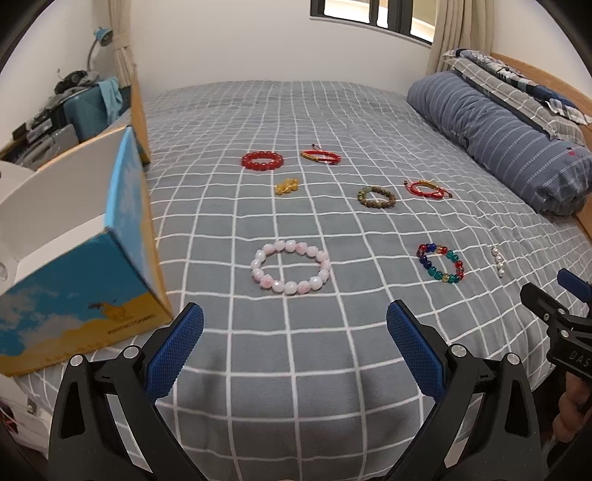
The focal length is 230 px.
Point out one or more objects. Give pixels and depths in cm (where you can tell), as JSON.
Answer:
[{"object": "brown bead bracelet", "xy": [376, 197]}, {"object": "pink bead bracelet", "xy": [291, 272]}, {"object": "grey checked bed", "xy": [296, 352], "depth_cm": 16.5}, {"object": "red bead bracelet", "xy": [263, 160]}]

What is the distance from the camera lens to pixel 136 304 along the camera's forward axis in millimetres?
140

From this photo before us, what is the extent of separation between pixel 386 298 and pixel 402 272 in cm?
4.2

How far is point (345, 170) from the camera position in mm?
382

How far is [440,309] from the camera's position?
192 mm

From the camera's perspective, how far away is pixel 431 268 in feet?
0.753

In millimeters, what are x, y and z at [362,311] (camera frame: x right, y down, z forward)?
(61, 62, 192)

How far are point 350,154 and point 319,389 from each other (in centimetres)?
43.6

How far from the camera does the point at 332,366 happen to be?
6.12 inches

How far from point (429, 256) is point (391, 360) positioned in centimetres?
15.0

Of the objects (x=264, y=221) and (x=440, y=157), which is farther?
(x=440, y=157)

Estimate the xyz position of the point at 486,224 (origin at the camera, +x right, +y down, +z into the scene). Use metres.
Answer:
(0.348, -0.035, 0.302)

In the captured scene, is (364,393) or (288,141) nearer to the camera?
(364,393)

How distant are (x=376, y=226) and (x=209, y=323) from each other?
21.7 centimetres

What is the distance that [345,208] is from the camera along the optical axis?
29.1 cm

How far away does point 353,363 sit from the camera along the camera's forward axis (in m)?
0.156

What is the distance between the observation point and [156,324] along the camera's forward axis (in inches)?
6.60

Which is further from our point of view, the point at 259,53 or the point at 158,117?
the point at 259,53
